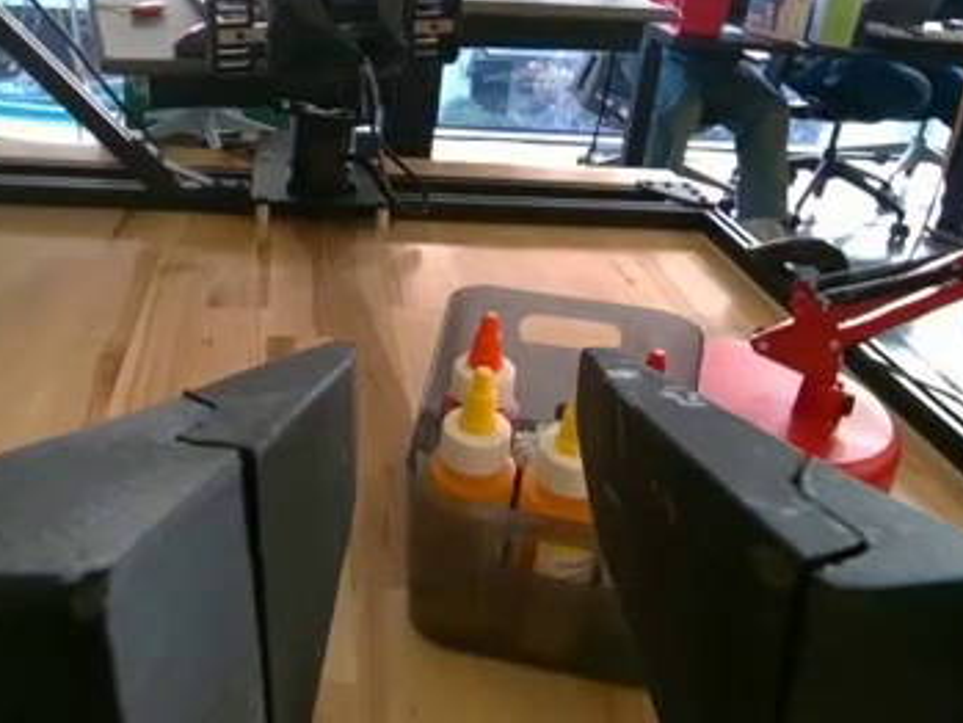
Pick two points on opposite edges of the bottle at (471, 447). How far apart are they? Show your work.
Physical span ~ 4.7 cm
Edges: (471, 376), (471, 500)
Span in the image = 500 - 376 = 124 px
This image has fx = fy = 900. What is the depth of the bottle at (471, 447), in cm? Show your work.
Distance = focal length * physical span / span in the image = 900 * 4.7 / 124 = 34.1 cm
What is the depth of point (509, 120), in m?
3.46
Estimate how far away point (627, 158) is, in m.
2.99
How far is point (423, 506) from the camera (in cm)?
35.5
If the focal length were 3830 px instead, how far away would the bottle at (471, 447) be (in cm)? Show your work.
Distance = focal length * physical span / span in the image = 3830 * 4.7 / 124 = 145.2 cm
